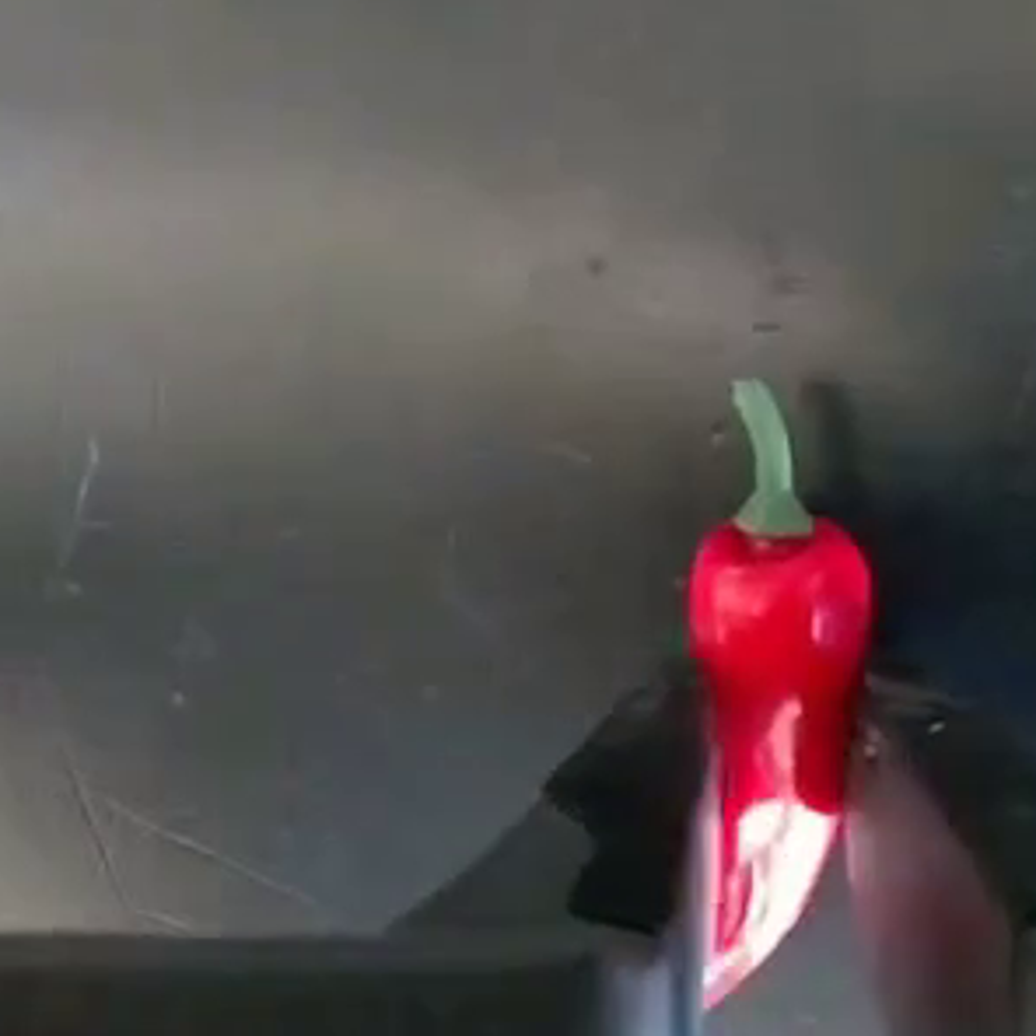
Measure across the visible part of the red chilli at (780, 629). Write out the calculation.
Actual size ≈ 4.7 cm
Edges: (780, 418), (780, 939)
Size in the image = 939 - 418 = 521 px
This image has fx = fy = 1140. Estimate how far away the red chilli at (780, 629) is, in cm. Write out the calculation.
Distance from the camera = focal length * actual size / size in the image = 1140 * 4.7 / 521 = 10.3 cm
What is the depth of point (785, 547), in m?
0.096
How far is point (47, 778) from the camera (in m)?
0.146
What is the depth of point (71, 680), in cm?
14.0
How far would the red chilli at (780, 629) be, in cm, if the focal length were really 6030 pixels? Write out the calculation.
Distance from the camera = focal length * actual size / size in the image = 6030 * 4.7 / 521 = 54.4 cm
